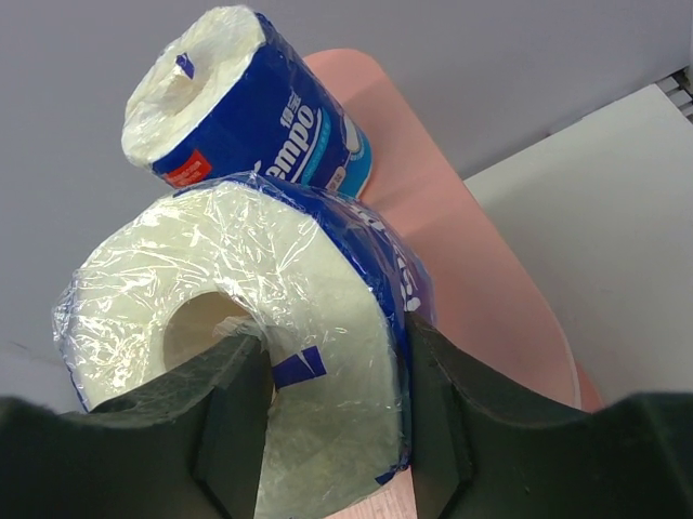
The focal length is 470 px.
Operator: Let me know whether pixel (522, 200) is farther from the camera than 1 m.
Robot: no
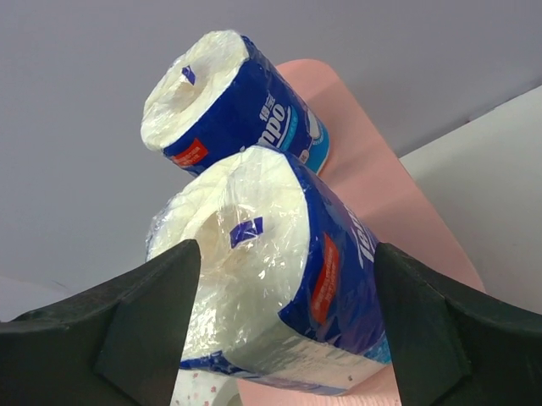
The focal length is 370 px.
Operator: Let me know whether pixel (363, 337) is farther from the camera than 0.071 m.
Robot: yes
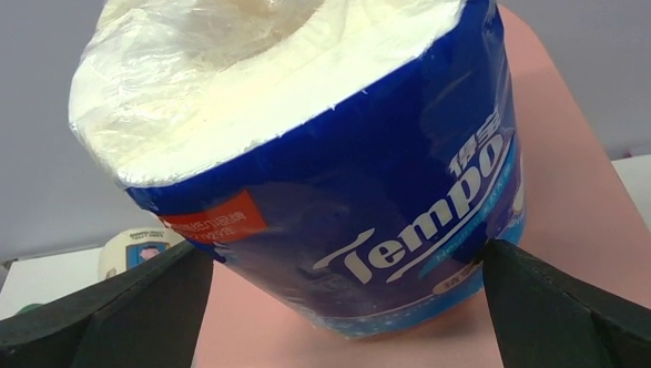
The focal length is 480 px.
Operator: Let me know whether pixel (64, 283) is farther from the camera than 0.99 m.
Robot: no
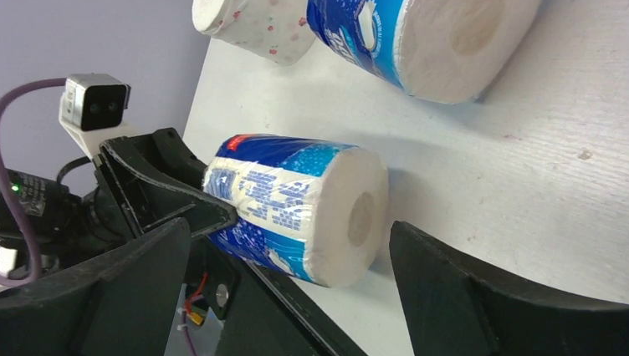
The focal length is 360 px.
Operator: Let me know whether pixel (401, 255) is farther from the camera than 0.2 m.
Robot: no
